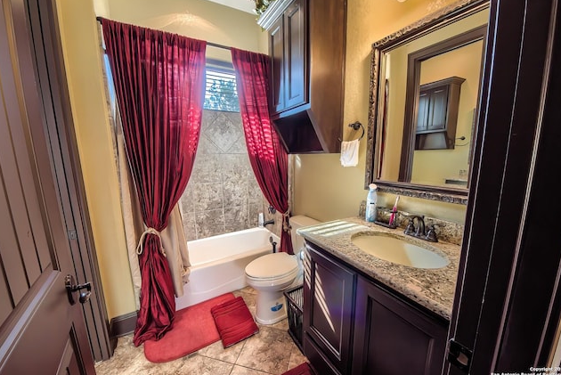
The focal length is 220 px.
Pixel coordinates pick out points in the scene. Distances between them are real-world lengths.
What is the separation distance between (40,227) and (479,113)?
1.13 meters

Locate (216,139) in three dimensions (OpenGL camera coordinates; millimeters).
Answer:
(-757, 572, -2590)

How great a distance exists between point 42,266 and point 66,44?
4.76ft

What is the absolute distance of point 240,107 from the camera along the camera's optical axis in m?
2.00

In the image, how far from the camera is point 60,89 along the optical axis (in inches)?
48.6

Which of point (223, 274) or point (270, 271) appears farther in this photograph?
point (223, 274)

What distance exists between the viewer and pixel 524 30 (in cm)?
35

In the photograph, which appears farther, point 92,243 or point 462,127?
point 92,243

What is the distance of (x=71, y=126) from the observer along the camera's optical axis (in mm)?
1296

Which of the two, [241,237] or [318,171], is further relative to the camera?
[241,237]

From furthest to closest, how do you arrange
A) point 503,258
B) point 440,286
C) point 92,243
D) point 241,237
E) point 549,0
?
point 241,237
point 92,243
point 440,286
point 503,258
point 549,0

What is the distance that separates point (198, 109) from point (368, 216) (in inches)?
61.4

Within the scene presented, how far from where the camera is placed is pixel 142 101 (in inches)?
61.8

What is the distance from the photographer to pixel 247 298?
217 cm

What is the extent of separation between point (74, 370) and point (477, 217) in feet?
4.05

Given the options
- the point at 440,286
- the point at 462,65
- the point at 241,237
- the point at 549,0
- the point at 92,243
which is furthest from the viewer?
the point at 241,237

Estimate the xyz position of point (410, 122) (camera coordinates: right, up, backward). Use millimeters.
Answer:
(772, 385, -1281)

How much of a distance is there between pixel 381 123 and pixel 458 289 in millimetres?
1193

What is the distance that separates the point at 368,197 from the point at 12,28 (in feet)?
5.44

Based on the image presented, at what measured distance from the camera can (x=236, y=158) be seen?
272 centimetres

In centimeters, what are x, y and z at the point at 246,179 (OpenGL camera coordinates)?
(-44, 10, -280)

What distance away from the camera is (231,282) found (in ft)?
7.42

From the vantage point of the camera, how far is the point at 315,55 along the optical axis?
147cm
